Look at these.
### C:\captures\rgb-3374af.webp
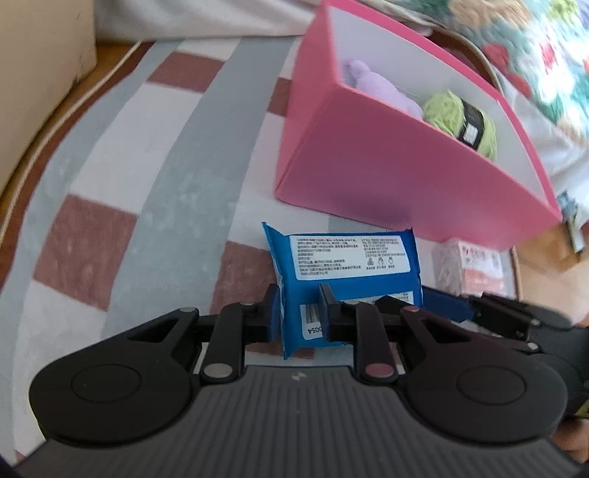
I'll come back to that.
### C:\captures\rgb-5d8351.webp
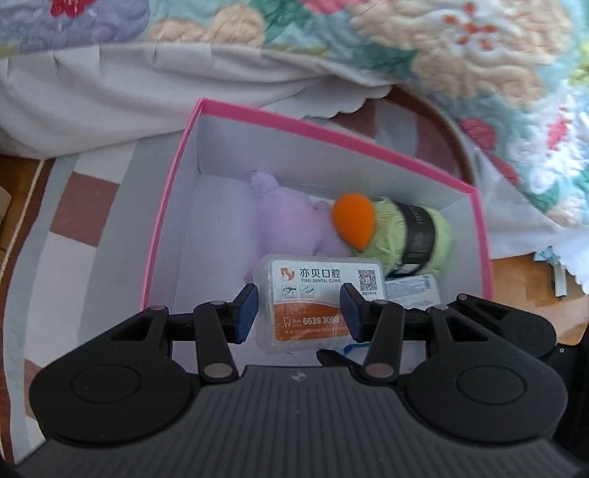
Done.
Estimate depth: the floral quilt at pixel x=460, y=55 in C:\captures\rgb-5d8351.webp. Close to 14.8 centimetres.
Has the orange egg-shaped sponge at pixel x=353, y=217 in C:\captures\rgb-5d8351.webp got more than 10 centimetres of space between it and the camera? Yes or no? yes
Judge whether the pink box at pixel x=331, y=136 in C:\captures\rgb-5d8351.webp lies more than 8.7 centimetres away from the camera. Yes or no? yes
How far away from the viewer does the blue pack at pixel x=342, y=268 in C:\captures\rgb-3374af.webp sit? Somewhere near 17.2 centimetres.
